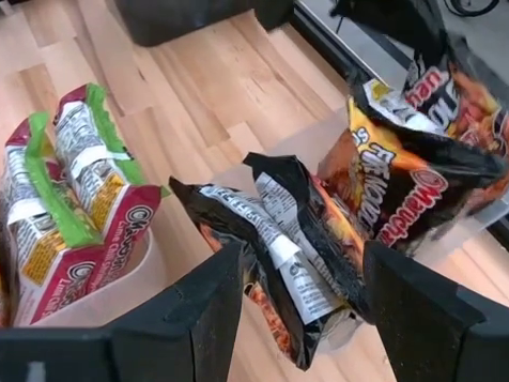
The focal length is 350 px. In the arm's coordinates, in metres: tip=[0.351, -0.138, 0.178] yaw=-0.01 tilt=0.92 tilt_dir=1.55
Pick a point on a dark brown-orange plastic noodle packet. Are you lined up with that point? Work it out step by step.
Dark brown-orange plastic noodle packet: pixel (288, 289)
Spot straight below the gripper: (295, 307)
Offset right in the image ~ -0.003 m
Offset up in the image ~ 0.009 m
Image right, in the arm's axes = (cos(yaw), sin(yaw)) = (cos(-0.01), sin(-0.01)) = (1.000, -0.010)
Image up, in the arm's axes = (-sin(yaw), cos(yaw)) = (0.010, 1.000)
Move = offset right * image right + offset up * image up = -0.003 * (1.000, -0.010) + 0.009 * (0.010, 1.000) = (-0.003, 0.009) m
Target = tip + move = (0.351, -0.138) + (-0.003, 0.009) = (0.348, -0.129) m
Length of the move = sqrt((-0.003)**2 + 0.009**2) = 0.009 m
Lined up (within 0.02 m)? 0.009 < 0.02, so yes
